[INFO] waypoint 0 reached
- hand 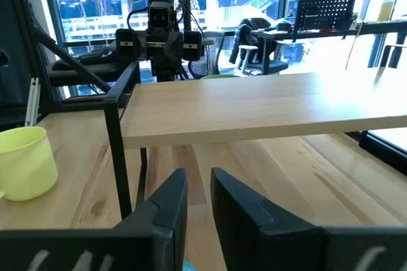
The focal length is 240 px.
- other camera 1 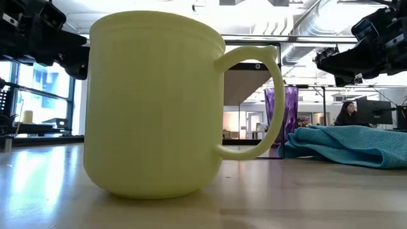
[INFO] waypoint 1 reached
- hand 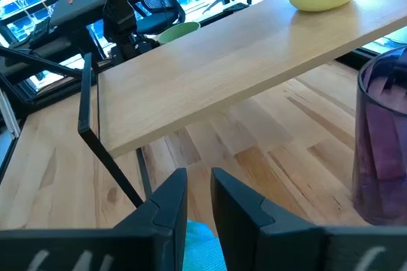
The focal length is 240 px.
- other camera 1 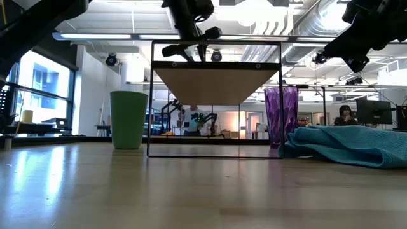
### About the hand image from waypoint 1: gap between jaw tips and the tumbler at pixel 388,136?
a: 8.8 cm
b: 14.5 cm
b

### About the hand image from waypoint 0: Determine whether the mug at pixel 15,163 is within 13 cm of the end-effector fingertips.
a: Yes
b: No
b

